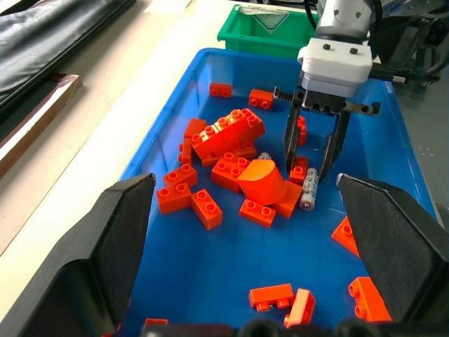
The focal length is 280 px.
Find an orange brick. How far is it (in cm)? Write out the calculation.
Location: (208, 210)
Endpoints: (196, 193), (217, 225)
Span in pixels = √((217 − 196)² + (225 − 193)²) = 38 px
Real span ≈ 3.2 cm
Depth = focal length × real span / span in pixels = 280 × 3.2 / 38 = 23.6 cm
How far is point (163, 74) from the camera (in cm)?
39.6
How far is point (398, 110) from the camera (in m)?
0.267
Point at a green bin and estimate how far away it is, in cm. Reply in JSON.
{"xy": [248, 28], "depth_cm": 42.7}
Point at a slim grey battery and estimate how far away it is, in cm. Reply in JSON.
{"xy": [311, 182], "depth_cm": 25.3}
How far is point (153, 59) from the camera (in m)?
0.420
